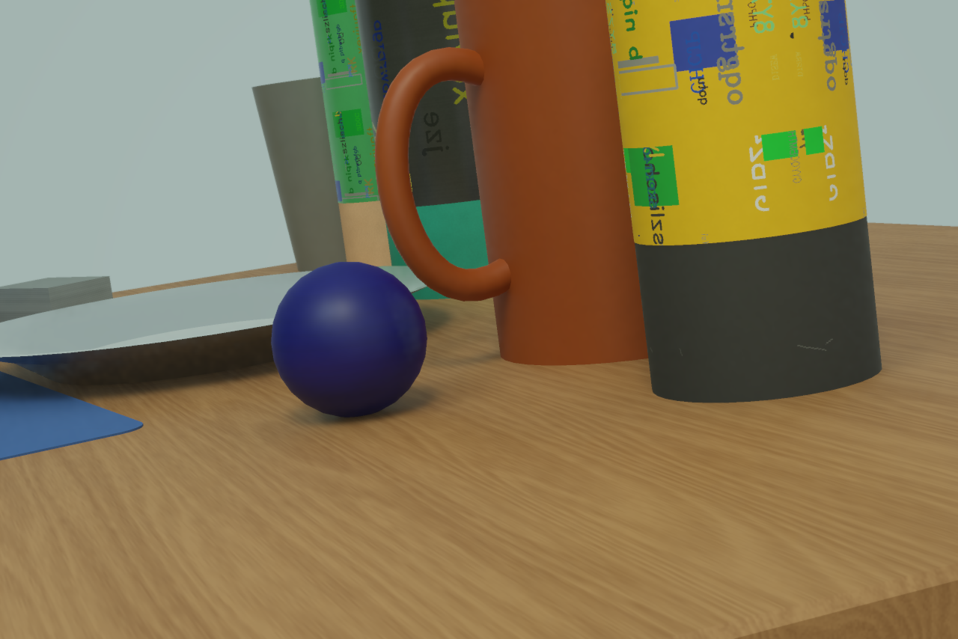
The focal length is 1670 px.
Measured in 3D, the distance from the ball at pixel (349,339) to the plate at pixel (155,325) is 264 mm.
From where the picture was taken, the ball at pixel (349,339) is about 437 mm away.
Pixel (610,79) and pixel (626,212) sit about 39 mm from each other.
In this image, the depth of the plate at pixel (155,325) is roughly 682 mm.
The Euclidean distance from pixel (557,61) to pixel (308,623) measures 246 mm.
